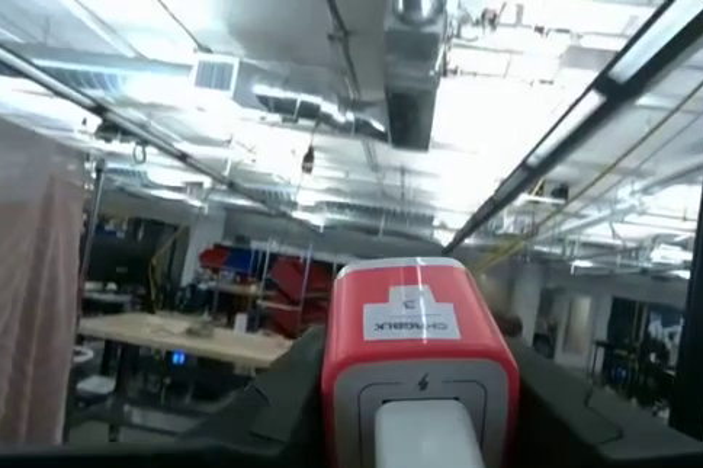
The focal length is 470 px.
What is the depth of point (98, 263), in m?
3.862
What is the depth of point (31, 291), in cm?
119.6
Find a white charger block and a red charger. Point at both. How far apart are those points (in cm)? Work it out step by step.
White charger block: pixel (429, 458), depth ≈ 5.9 cm
Red charger: pixel (416, 348), depth ≈ 7.1 cm
Difference in the image plane ≈ 1.2 cm
Depth difference = 7.1 - 5.9 = 1.2 cm
Total distance = √(difference in the image plane² + depth difference²) = √(1.2² + 1.2²) = 1.7 cm
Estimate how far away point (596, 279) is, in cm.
405.5
